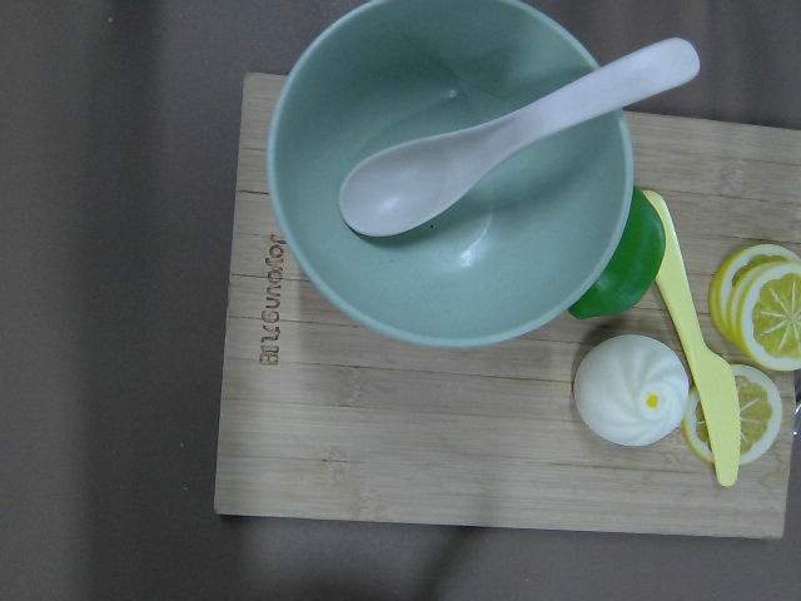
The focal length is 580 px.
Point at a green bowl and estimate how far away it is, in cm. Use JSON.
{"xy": [404, 69], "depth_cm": 24.6}
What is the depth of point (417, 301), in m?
0.244
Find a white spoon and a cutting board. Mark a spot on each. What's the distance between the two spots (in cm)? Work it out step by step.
White spoon: pixel (402, 187), depth ~ 25.1 cm
Cutting board: pixel (348, 422), depth ~ 31.6 cm
Gap across the image ~ 12.0 cm
Depth gap = 31.6 - 25.1 = 6.5 cm
Distance = sqrt(gap across the image**2 + depth gap**2) = sqrt(12.0**2 + 6.5**2) = 13.6 cm
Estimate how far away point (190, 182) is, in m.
0.321
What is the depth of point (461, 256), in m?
0.265
